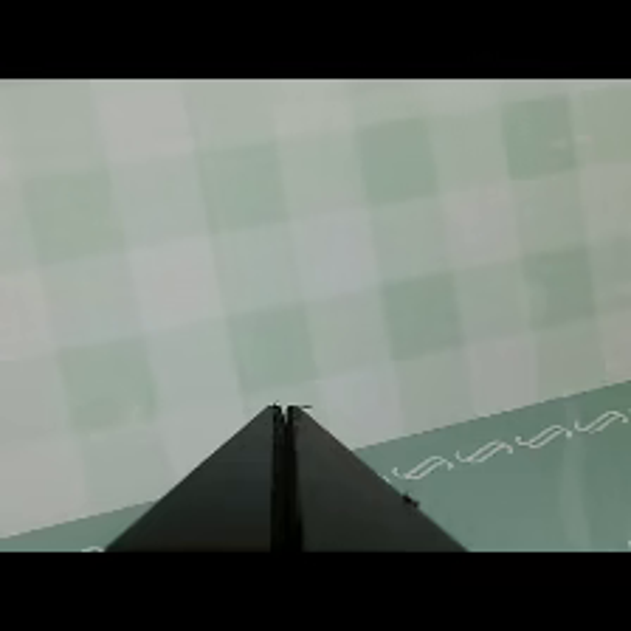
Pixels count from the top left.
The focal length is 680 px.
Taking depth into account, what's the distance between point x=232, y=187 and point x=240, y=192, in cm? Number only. 0.5
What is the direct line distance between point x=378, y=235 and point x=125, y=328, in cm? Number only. 13.0
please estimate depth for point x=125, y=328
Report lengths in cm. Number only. 31.2
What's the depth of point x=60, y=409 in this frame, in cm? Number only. 30.9
